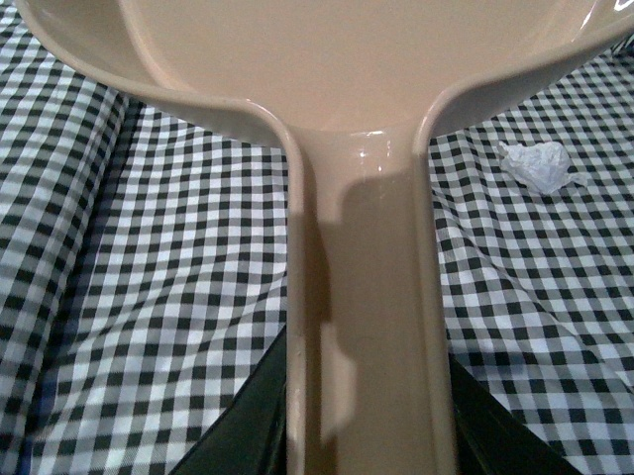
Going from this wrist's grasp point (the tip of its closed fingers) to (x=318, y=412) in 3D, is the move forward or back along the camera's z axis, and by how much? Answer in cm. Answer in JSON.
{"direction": "back", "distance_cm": 2.5}

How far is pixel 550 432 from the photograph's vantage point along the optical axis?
0.276m

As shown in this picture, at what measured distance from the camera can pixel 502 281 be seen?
32.9 centimetres

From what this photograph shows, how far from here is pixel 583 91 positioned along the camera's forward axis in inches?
19.47

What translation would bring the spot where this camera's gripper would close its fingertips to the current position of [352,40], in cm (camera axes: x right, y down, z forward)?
(0.5, -10.0, 5.0)

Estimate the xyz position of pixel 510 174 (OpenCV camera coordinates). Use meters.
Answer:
(0.204, -0.071, 0.412)

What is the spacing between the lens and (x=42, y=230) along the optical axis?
0.979 feet

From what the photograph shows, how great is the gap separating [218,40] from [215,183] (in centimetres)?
24.4

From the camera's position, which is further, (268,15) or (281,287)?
(281,287)

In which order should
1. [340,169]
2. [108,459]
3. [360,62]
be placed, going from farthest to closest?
[108,459], [360,62], [340,169]

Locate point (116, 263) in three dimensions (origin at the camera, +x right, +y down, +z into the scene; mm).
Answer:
(-176, 19, 347)

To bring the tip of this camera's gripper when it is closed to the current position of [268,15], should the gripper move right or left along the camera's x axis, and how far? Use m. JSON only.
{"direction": "left", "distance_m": 0.028}

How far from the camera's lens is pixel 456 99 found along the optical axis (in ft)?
0.269

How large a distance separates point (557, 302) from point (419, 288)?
1.058 ft

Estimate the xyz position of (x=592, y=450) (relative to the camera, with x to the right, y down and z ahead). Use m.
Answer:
(0.189, 0.143, 0.269)

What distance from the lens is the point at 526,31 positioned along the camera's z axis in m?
0.148

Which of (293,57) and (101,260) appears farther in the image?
(101,260)

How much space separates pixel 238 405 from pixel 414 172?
5.5 cm

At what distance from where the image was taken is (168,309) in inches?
12.12

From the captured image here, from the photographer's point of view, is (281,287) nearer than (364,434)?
No

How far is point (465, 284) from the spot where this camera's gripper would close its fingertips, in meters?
0.261

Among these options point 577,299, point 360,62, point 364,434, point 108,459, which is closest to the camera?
point 364,434

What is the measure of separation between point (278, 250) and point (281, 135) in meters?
0.269

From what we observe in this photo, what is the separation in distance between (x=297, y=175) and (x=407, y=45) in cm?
9.9

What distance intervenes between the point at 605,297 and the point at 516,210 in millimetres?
107

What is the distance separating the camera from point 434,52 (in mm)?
148

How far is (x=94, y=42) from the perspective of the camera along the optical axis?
14.7 cm
